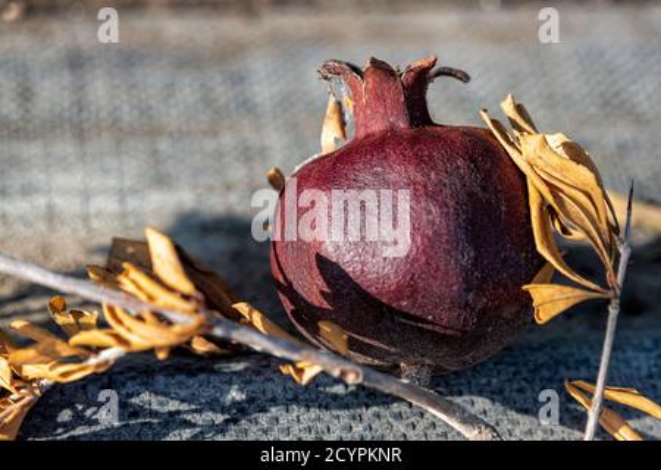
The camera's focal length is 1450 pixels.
How wide is the thin branch at (610, 325) where the fingers would close on it? (in centimetres) Number only.
Answer:
0.2
Looking at the picture, what's the actual width of the dried pomegranate? (in centimetres) Number only.
Answer:
6.6
Roughly how long would you say the cluster of dried leaves at (561, 207) is? (in centimetres) Number only.
Answer:
5.5
Measure longest side of the pomegranate crown. (in centimetres) Number only.
Answer:
3.9
Can you tell how far the cluster of dried leaves at (561, 207) is from the camera? (in centimetres) Number only.
Answer:
36.7
